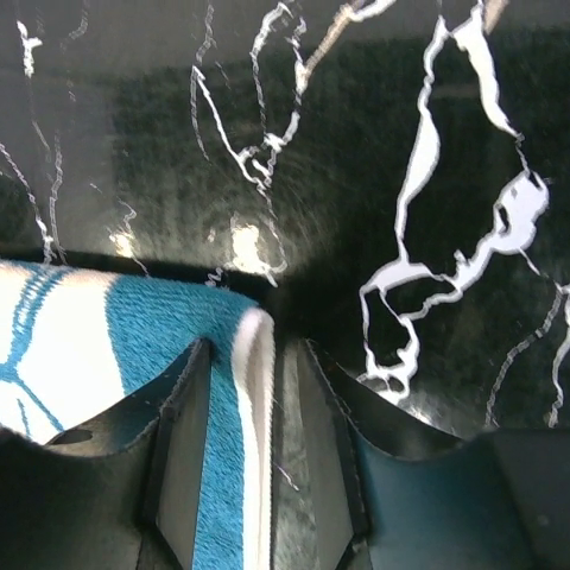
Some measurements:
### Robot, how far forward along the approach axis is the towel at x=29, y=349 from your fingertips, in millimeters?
Looks like 14 millimeters.

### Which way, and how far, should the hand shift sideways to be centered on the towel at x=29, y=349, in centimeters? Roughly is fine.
8 centimeters to the left.

